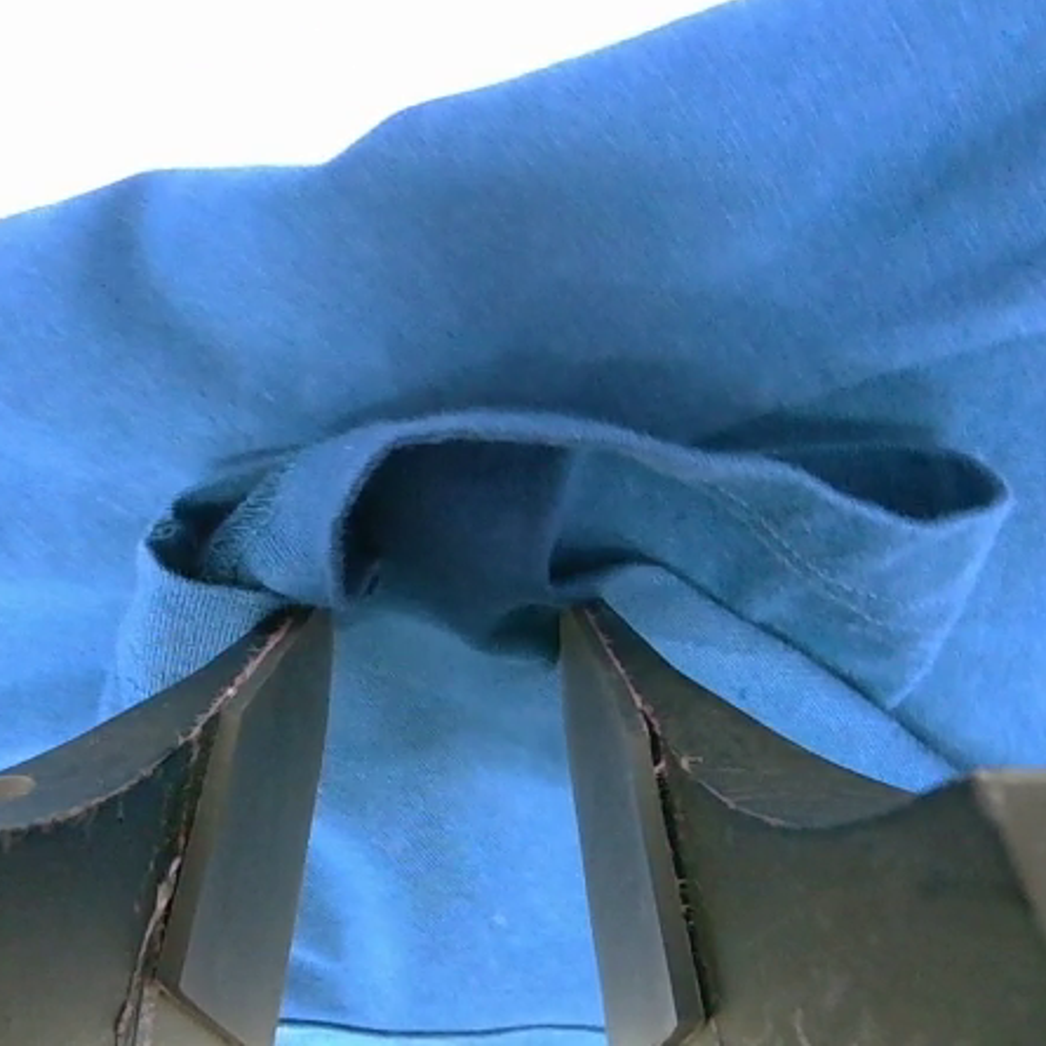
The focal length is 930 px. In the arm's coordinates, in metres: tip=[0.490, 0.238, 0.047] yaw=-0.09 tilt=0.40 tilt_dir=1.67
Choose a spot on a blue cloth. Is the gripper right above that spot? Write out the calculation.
Blue cloth: at (783, 323)
Spot straight below the gripper: (444, 608)
Error right in the image: about 0.047 m
Error up in the image: about 0.047 m
Image right, in the arm's axes = (cos(yaw), sin(yaw)) = (cos(-0.09), sin(-0.09)) = (0.996, -0.090)
Image up, in the arm's axes = (-sin(yaw), cos(yaw)) = (0.090, 0.996)
Move = error right * image right + error up * image up = 0.047 * (0.996, -0.090) + 0.047 * (0.090, 0.996) = (0.051, 0.043) m
New position = tip + move = (0.490, 0.238) + (0.051, 0.043) = (0.541, 0.281) m
Distance to move = sqrt(0.051^2 + 0.043^2) = 0.067 m
Lined up (within 0.02 m)? 0.067 >= 0.02, so no
